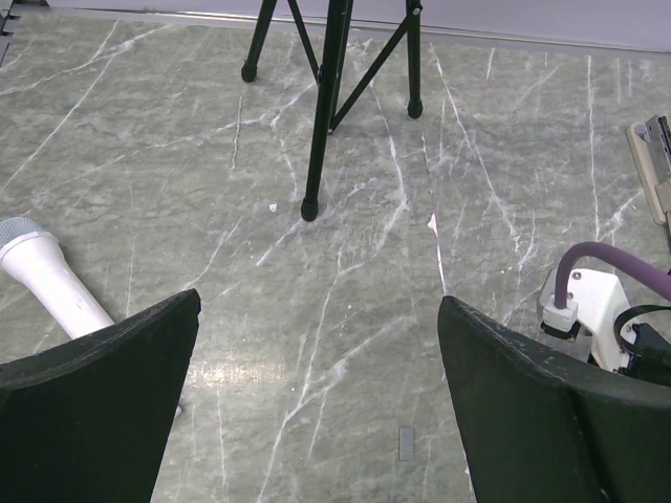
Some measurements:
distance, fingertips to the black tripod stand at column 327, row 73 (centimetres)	23.5
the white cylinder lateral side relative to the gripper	left
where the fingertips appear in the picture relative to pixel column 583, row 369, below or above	above
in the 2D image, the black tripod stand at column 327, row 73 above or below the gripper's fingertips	above
